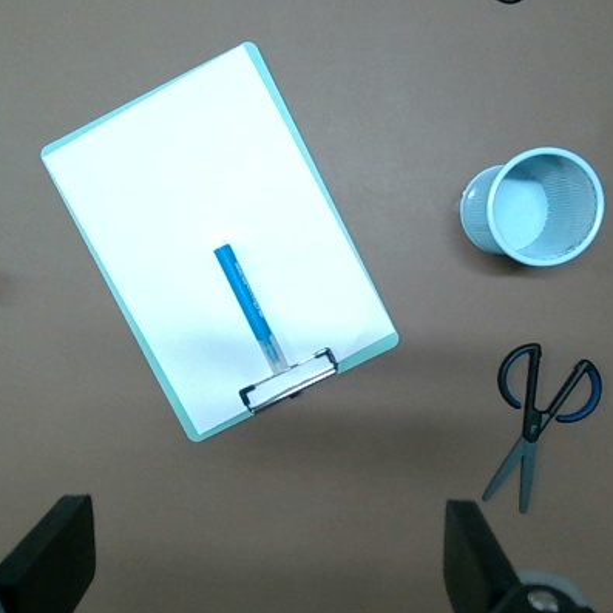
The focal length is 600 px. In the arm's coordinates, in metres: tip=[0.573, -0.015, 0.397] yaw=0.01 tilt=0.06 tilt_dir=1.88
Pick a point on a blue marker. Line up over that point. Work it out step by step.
Blue marker: pixel (247, 300)
Where the gripper would land: (305, 335)
Gap right in the picture ≈ -0.052 m
Gap up in the picture ≈ 0.035 m
Picture right, in the arm's axes = (cos(yaw), sin(yaw)) = (cos(0.01), sin(0.01)) = (1.000, 0.010)
Picture up, in the arm's axes = (-sin(yaw), cos(yaw)) = (-0.010, 1.000)
Move = gap right · picture right + gap up · picture up = -0.052 · (1.000, 0.010) + 0.035 · (-0.010, 1.000) = (-0.052, 0.034) m
New position = tip + move = (0.573, -0.015) + (-0.052, 0.034) = (0.521, 0.019) m
Distance to move = √((-0.052)² + 0.034²) = 0.062 m
Lined up before the move (within 0.02 m)? 0.062 ≥ 0.02, so no
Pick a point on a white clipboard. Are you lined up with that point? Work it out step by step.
White clipboard: pixel (172, 187)
Where the gripper would land: (305, 335)
Gap right in the picture ≈ -0.121 m
Gap up in the picture ≈ 0.138 m
Picture right, in the arm's axes = (cos(yaw), sin(yaw)) = (cos(0.01), sin(0.01)) = (1.000, 0.010)
Picture up, in the arm's axes = (-sin(yaw), cos(yaw)) = (-0.010, 1.000)
Move = gap right · picture right + gap up · picture up = -0.121 · (1.000, 0.010) + 0.138 · (-0.010, 1.000) = (-0.122, 0.137) m
New position = tip + move = (0.573, -0.015) + (-0.122, 0.137) = (0.451, 0.122) m
Distance to move = √((-0.122)² + 0.137²) = 0.183 m
Lined up (within 0.02 m)? 0.183 ≥ 0.02, so no
